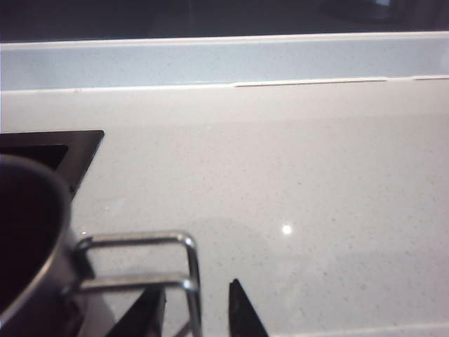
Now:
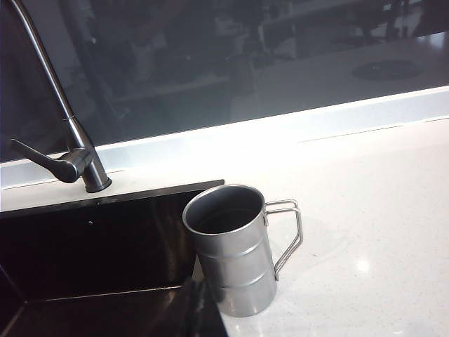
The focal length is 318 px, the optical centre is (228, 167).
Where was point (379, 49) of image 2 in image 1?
out of view
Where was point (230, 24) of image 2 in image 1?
out of view
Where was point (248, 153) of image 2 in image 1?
[159, 93]
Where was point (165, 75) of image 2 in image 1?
out of view
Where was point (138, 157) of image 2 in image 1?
out of view
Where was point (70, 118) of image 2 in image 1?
out of view
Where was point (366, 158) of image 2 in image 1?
[336, 121]
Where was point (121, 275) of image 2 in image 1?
out of view
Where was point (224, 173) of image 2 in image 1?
[111, 119]
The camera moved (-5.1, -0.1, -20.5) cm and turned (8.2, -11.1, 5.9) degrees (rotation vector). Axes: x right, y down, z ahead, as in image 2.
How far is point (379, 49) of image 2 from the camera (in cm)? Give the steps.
In image 1: out of view, so can't triangulate
Depth by eye: about 54.4 cm
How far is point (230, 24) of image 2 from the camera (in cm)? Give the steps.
In image 1: out of view, so can't triangulate
Depth by eye: about 53.6 cm
